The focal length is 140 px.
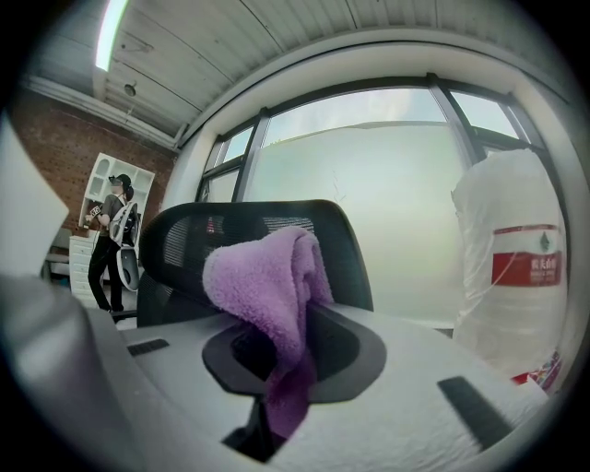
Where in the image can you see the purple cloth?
(267,281)

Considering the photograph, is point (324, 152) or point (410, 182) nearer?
point (410, 182)

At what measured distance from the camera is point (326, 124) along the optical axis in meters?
0.955

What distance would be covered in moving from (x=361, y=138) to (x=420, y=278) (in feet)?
2.993

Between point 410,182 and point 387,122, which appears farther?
point 387,122

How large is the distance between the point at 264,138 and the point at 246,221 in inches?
59.16

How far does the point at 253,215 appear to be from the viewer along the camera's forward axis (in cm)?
18.9

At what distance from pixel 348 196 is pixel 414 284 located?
1.978 ft

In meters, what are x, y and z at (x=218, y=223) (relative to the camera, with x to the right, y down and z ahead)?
(-0.121, -0.015, 0.204)

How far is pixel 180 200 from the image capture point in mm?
1436

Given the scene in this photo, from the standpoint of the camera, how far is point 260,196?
114.9cm

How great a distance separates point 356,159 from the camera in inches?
30.83

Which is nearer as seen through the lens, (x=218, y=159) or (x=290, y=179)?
(x=290, y=179)

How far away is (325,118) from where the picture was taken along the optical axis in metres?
0.969

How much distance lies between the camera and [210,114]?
4.575 ft

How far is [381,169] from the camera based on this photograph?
2.302 feet

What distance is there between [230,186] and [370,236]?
1.442 m

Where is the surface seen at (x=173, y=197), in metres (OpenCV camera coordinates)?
(-1.602, -0.466, 1.463)
